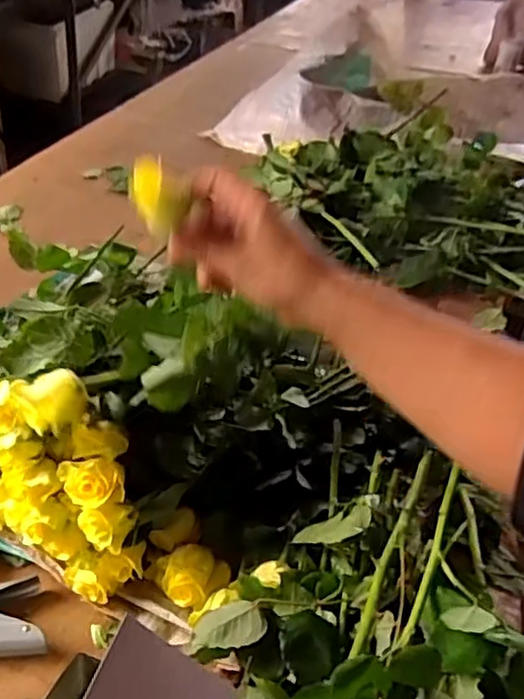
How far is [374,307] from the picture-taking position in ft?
1.37

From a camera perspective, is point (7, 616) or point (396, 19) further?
point (396, 19)

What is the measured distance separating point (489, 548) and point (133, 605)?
35.6 centimetres

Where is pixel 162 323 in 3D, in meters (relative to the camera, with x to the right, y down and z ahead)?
(-0.090, -0.018, 0.602)

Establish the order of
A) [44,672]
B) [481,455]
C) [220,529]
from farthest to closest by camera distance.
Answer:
[220,529] → [44,672] → [481,455]

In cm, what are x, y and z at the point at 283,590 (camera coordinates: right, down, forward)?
(1.7, 17.7, 46.7)

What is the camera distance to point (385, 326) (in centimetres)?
41.4

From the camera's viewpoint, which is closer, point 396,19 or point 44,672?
point 44,672

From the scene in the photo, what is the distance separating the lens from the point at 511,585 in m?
0.63

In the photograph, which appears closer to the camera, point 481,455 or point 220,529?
point 481,455

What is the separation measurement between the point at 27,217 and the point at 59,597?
0.81 m

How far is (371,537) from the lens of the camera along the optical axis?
475 mm

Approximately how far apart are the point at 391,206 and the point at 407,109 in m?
0.35

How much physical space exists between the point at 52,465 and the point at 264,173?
0.76 meters

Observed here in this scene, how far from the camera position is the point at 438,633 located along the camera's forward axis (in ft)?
1.30

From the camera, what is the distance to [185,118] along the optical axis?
172.7cm

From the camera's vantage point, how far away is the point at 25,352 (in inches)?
22.53

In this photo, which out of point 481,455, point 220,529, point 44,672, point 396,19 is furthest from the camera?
point 396,19

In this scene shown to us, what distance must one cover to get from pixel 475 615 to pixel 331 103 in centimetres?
127.0

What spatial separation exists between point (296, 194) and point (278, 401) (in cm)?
54.4

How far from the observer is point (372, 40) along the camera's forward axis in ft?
5.85

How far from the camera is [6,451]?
513mm

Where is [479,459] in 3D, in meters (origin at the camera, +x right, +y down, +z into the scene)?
(0.124, 0.067, 0.397)
